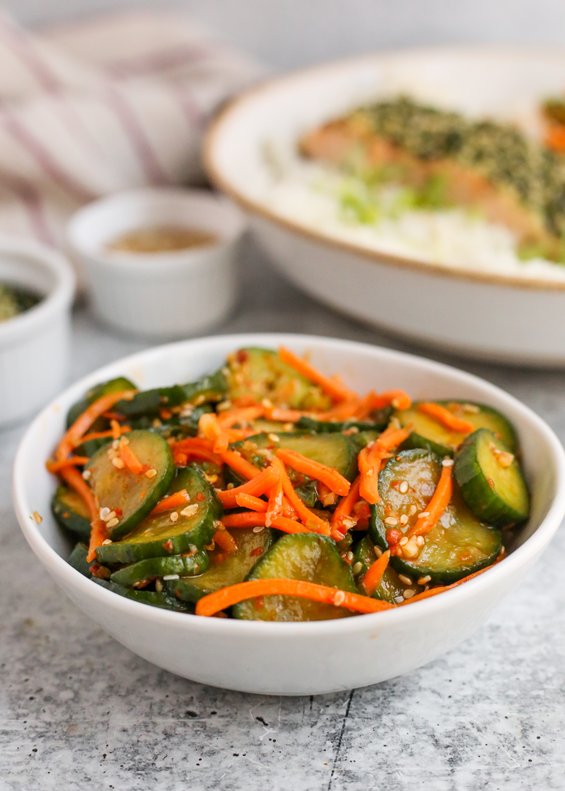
Operator: need width of the small white ramekin at (x=157, y=276)
Robot: About 0.069 metres.
Operator: closer one? the small white ramekin at (x=157, y=276) / the cucumber slice with green skin at (x=449, y=531)
Robot: The cucumber slice with green skin, by the look of it.
Operator: How much does the shredded orange carrot at (x=286, y=590) measure along its longest side?
Robot: Around 0.046 metres long.
Operator: What would a ruler say the cucumber slice with green skin at (x=449, y=531) is, lengthwise?
Robot: Roughly 0.036 metres at its longest.
Operator: Work out how far the shredded orange carrot at (x=286, y=590) is from the small white ramekin at (x=157, y=276).
Robot: 0.208 metres or so.
